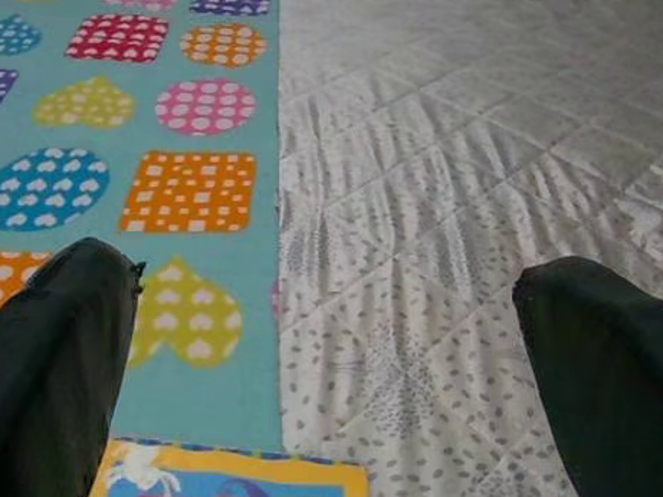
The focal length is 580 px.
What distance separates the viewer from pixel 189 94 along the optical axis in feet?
2.48

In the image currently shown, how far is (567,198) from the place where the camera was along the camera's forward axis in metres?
0.67

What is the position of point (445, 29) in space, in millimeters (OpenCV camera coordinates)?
(180, -351, 950)

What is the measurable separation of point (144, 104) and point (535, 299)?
28.12 inches

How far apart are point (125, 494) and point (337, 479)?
143 millimetres

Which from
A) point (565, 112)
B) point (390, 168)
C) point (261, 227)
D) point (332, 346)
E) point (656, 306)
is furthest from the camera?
point (565, 112)

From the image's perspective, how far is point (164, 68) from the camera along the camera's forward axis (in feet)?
2.61

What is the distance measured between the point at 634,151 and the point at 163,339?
60.8cm

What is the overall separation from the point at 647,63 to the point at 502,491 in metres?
0.77

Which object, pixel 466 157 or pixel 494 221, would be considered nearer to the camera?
pixel 494 221

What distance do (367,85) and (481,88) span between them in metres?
0.16

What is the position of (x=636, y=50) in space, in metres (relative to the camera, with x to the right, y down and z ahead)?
(0.476, -0.310, 0.955)

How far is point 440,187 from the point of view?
65.9cm

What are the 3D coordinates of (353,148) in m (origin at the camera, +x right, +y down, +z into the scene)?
(0.025, -0.119, 0.700)

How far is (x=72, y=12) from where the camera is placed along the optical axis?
87.7cm

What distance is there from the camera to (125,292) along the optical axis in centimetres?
9.4

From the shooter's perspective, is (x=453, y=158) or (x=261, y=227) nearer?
(x=261, y=227)

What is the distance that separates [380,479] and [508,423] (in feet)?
0.37

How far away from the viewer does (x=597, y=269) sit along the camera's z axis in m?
0.09

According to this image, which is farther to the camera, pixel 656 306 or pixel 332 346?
pixel 332 346

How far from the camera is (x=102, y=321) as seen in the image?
0.268 feet

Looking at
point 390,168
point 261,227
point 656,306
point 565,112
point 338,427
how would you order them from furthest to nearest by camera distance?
point 565,112 → point 390,168 → point 261,227 → point 338,427 → point 656,306

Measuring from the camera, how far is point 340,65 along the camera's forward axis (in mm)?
842
